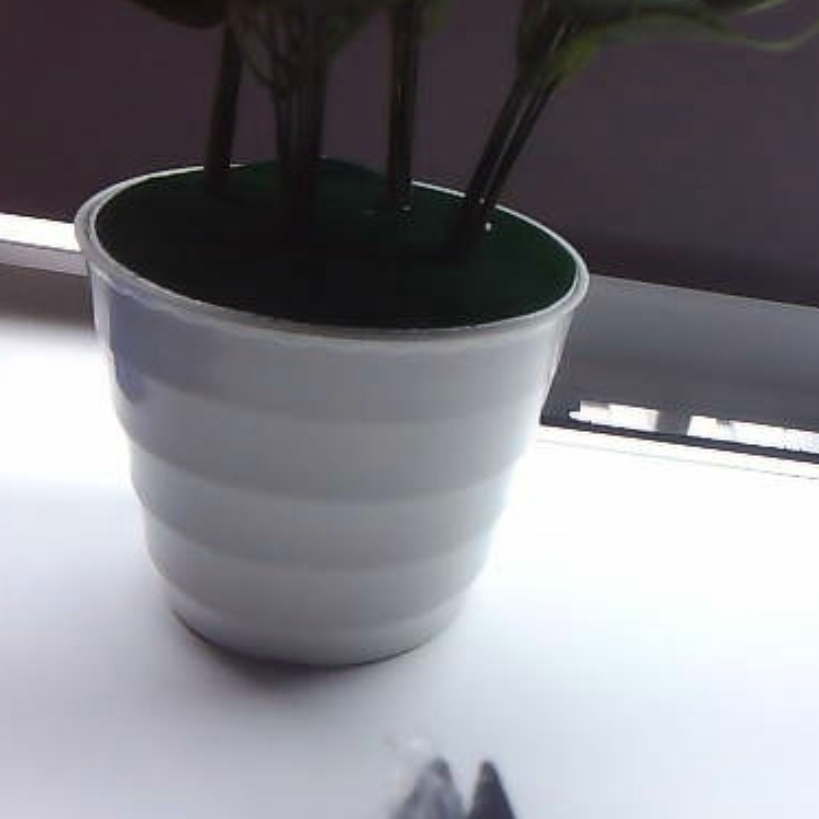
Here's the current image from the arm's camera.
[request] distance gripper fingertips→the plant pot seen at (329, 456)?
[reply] approximately 0.20 m
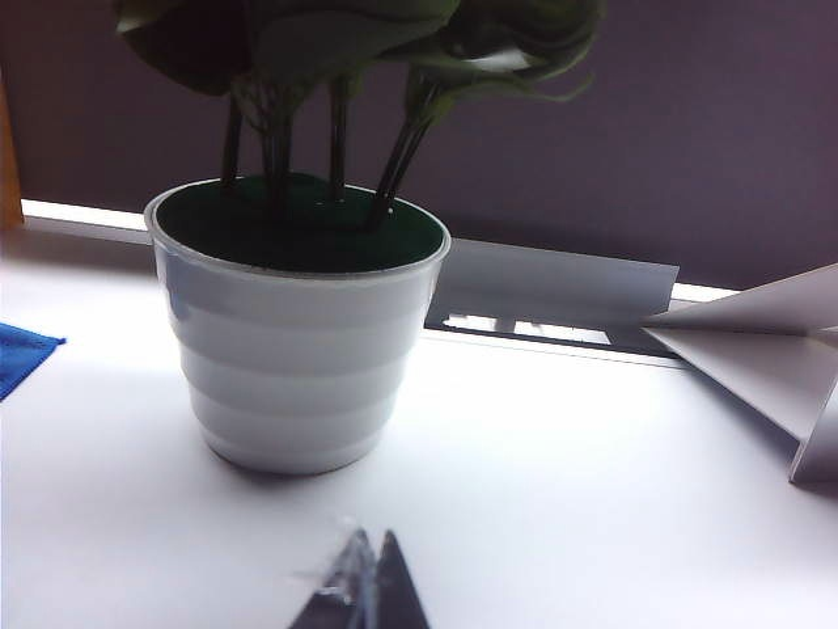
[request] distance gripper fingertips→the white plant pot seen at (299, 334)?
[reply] approximately 0.20 m
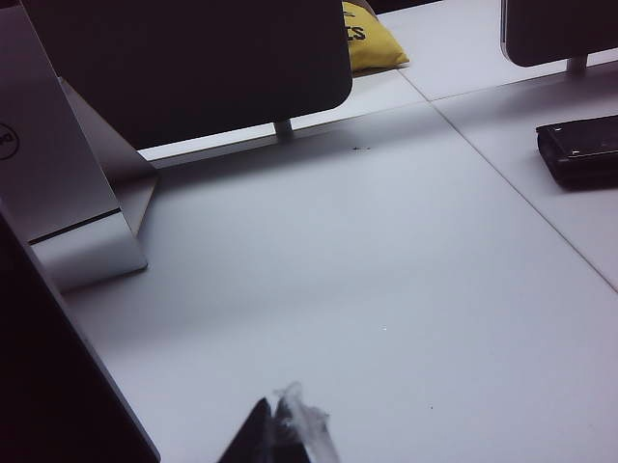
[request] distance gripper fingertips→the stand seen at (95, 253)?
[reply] approximately 0.33 m
